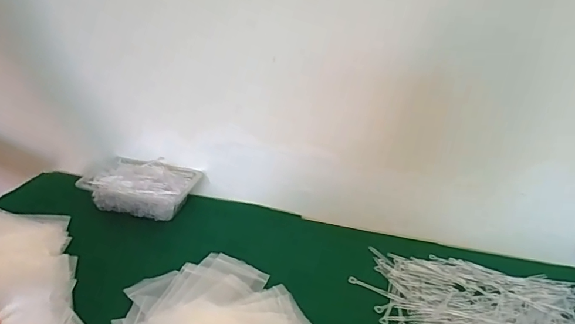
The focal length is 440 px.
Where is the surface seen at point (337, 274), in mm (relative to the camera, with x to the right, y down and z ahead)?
(73, 164, 643)

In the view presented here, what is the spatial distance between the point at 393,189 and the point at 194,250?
465 mm

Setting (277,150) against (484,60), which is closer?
(484,60)

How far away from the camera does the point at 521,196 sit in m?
0.810

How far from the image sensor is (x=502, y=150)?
83.9cm

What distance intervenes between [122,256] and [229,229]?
162 mm

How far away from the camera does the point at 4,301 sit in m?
0.434

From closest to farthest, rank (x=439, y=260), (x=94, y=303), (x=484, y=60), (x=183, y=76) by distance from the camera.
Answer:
(x=94, y=303) → (x=439, y=260) → (x=484, y=60) → (x=183, y=76)

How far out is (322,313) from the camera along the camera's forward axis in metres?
0.572

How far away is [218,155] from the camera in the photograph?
3.164 feet

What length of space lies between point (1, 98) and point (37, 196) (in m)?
0.259

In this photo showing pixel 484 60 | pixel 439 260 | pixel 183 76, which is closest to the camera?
pixel 439 260

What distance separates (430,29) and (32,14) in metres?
0.773

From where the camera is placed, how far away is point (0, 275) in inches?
18.64

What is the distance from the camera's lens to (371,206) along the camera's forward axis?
3.114ft

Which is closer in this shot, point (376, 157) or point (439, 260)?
point (439, 260)

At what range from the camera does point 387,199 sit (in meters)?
0.941

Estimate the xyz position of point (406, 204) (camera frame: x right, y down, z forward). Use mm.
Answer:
(249, 89, 926)

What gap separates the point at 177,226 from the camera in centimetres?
71.5

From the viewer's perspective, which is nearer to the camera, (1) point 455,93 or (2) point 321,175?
(1) point 455,93

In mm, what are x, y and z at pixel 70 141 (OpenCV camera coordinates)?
(-459, -44, 934)

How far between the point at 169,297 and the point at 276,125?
1.603 feet

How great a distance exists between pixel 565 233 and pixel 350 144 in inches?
16.79
